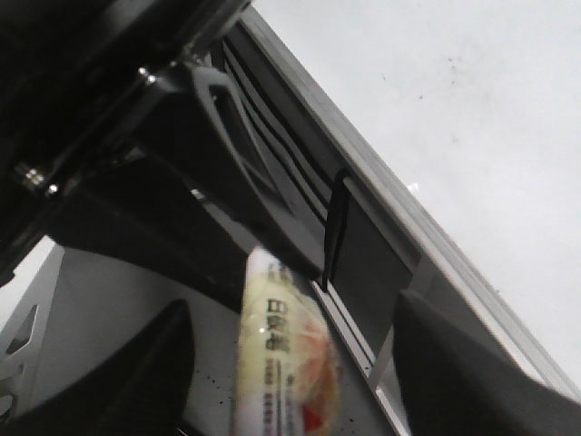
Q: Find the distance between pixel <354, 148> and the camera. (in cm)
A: 36.4 cm
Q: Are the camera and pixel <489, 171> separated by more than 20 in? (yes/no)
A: no
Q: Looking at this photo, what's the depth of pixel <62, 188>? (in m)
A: 0.117 m
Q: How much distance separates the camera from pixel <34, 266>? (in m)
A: 0.424 m
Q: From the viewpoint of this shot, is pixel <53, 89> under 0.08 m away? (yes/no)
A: no
